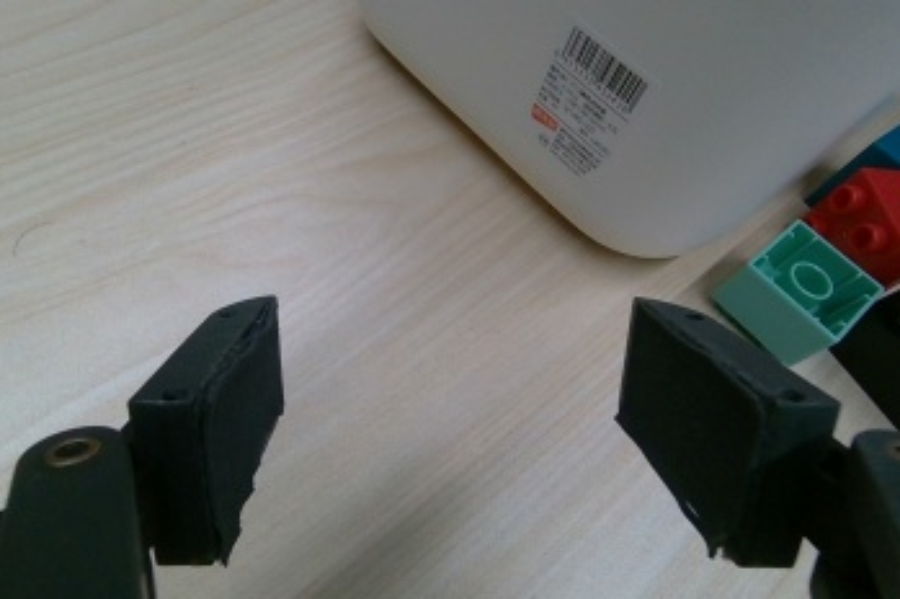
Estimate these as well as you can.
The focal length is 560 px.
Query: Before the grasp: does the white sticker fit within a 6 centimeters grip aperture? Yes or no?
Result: Yes.
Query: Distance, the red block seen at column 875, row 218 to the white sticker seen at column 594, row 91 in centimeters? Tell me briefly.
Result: Just about 10.7 centimeters.
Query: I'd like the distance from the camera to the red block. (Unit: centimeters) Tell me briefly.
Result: About 17.4 centimeters.
